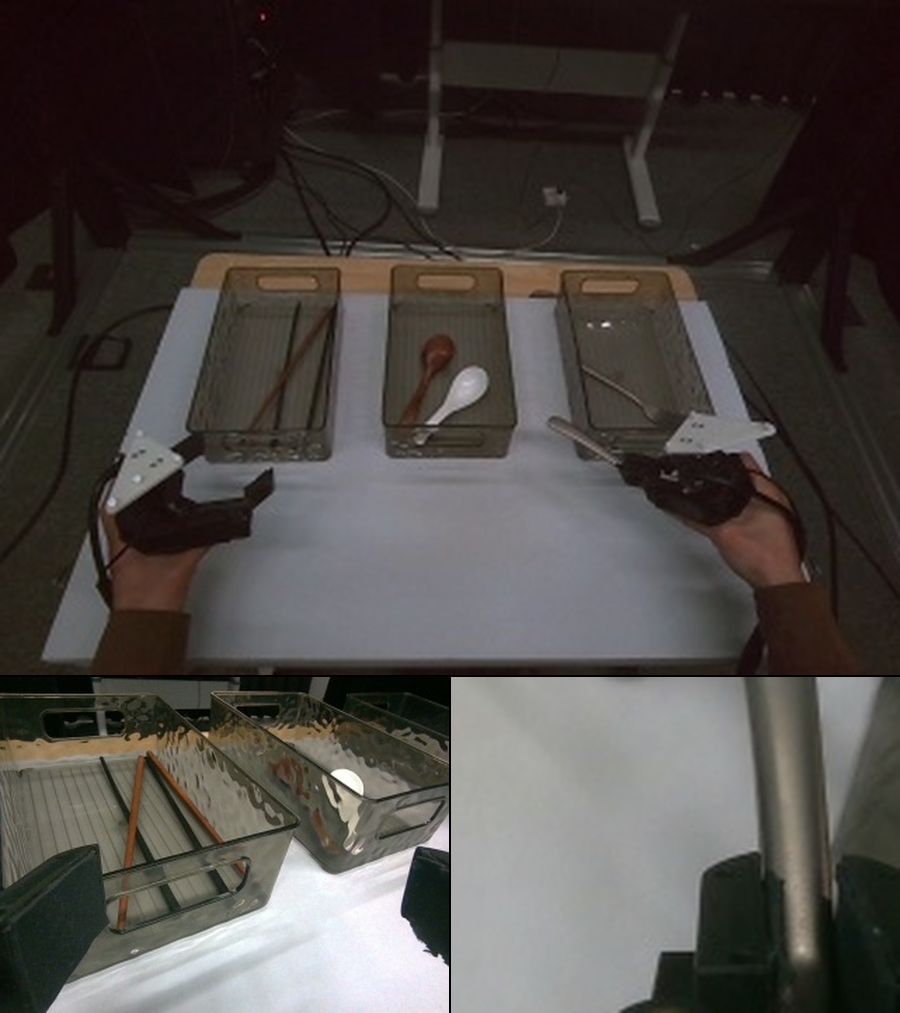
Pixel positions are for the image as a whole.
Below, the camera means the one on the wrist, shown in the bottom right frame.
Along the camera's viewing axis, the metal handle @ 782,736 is 10 cm out.
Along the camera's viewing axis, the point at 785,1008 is 9 cm out.
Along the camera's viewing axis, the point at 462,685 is 24 cm out.
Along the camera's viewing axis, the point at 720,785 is 21 cm out.
